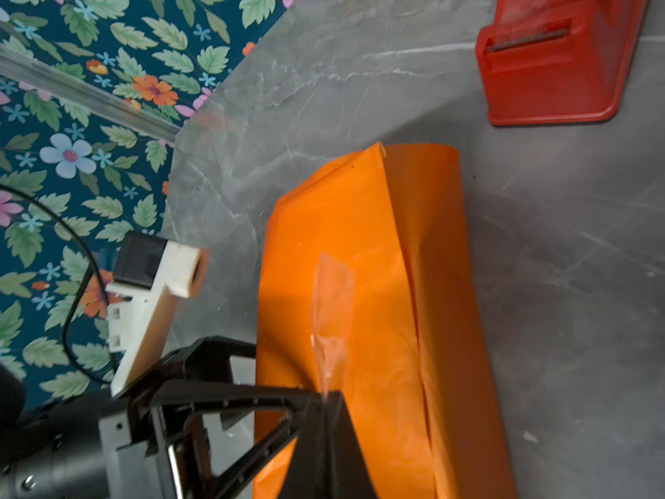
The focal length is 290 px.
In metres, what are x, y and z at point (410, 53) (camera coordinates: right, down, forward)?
(0.068, -0.161, 0.253)

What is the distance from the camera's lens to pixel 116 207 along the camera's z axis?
2.166 feet

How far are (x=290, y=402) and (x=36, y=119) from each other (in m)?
0.78

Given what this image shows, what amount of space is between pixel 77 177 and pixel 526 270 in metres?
0.81

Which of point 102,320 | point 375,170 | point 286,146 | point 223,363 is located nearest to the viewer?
point 375,170

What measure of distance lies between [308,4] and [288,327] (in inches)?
16.05

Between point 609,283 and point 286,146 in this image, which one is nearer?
point 609,283

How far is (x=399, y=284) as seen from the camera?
0.444ft

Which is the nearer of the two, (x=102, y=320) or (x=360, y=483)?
(x=360, y=483)

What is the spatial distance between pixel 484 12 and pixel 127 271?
0.973 ft

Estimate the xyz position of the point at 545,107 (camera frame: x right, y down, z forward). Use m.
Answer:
(0.115, -0.073, 0.159)

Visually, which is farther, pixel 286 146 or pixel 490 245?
pixel 286 146

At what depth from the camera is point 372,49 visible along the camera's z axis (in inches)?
11.24

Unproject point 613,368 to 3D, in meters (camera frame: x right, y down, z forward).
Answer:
(0.131, 0.052, 0.142)

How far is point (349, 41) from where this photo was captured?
31.2cm

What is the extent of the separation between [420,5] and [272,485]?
1.173ft

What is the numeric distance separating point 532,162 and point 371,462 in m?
0.18

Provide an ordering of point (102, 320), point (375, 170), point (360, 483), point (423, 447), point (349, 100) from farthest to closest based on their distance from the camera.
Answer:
1. point (102, 320)
2. point (349, 100)
3. point (375, 170)
4. point (423, 447)
5. point (360, 483)

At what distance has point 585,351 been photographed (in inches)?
5.89

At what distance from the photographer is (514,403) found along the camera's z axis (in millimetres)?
166

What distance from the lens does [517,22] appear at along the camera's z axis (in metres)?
0.13

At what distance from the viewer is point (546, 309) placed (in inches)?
6.42

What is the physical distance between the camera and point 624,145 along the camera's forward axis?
0.494 feet
